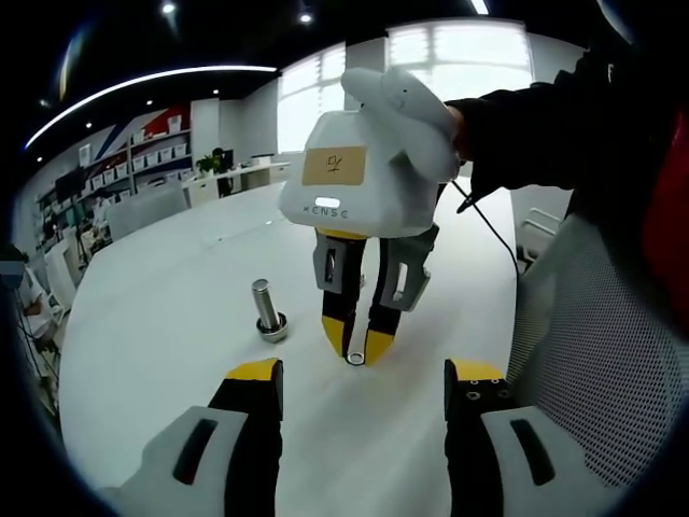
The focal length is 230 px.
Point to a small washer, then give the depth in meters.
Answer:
(356, 355), 0.204 meters

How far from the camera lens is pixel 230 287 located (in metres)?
0.309

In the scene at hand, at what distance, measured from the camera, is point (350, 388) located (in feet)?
0.588

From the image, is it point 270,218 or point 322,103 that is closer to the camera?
point 270,218

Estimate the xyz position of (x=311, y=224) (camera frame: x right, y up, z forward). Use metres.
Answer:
(-0.019, 0.015, 0.090)

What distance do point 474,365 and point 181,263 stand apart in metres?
0.516

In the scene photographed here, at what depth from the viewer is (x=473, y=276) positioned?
1.117 feet

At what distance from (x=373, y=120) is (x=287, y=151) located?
4.451m

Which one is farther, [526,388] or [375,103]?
[526,388]

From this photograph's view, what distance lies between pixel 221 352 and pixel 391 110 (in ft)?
0.846

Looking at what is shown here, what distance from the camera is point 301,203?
8.5 cm

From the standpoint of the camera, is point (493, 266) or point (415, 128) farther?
point (493, 266)

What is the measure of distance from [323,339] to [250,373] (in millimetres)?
151

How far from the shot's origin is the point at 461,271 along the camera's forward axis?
0.352 m

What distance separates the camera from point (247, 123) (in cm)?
419.7

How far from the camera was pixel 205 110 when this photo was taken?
11.222 feet

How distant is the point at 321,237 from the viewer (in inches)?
6.39

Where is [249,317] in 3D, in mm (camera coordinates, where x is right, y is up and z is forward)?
(-135, -68, 255)
